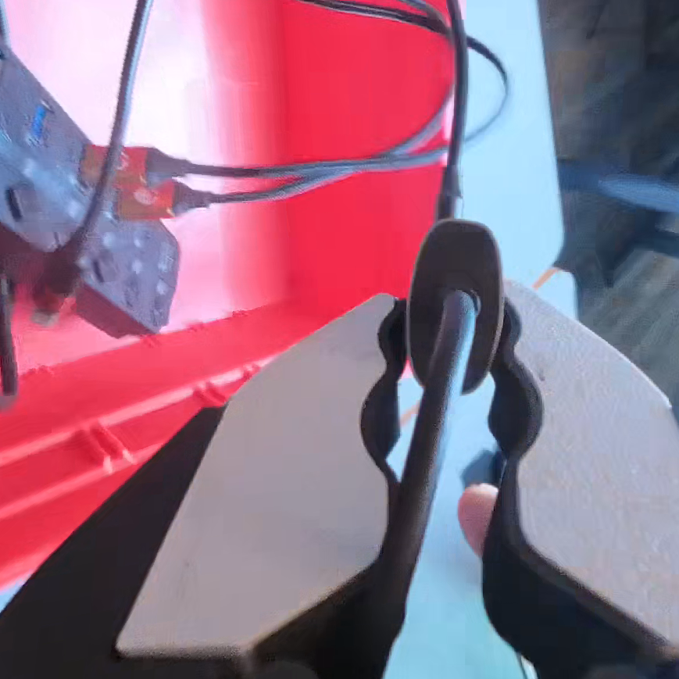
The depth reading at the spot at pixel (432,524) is 54.5 cm.
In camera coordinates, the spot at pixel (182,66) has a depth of 28.8 cm.
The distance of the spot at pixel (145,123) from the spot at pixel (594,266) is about 202.4 cm.
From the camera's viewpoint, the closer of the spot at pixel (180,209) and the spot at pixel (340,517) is the spot at pixel (340,517).
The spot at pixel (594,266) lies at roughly 205.0 cm from the camera.
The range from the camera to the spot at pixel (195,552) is 7.7 cm.
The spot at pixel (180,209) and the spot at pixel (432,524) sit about 39.9 cm from each other.
